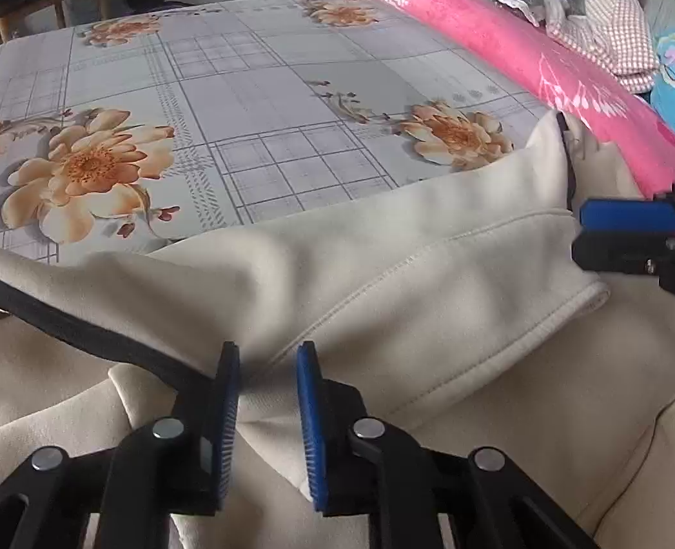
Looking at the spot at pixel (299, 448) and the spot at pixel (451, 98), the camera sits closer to the spot at pixel (299, 448).
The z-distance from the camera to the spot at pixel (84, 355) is 12.3cm.
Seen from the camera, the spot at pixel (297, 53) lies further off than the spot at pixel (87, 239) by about 16.4cm.
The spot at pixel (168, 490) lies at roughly 6.3cm from the camera.
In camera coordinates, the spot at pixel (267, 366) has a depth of 12.6cm.
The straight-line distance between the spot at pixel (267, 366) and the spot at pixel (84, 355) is 7.0cm.
